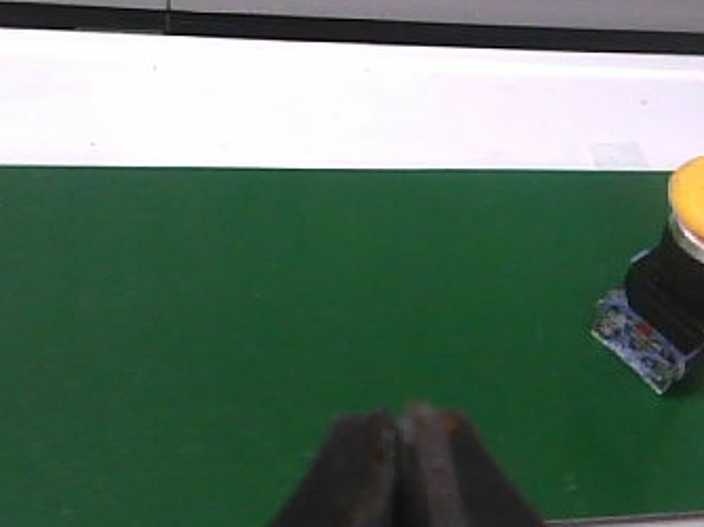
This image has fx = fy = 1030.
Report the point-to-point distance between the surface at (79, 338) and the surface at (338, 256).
9.1 cm
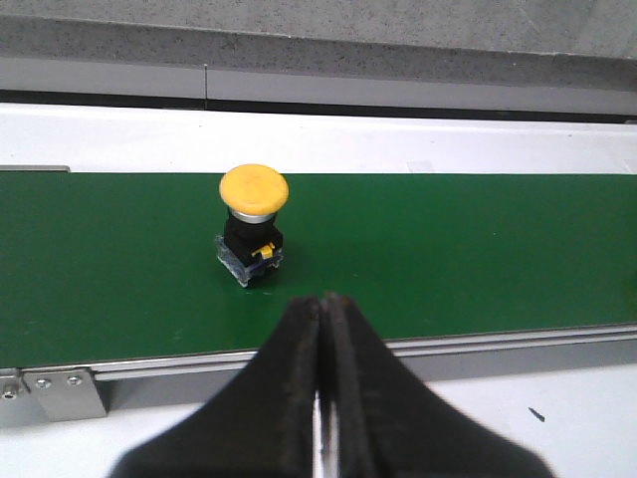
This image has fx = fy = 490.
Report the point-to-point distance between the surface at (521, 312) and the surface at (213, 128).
34.2 cm
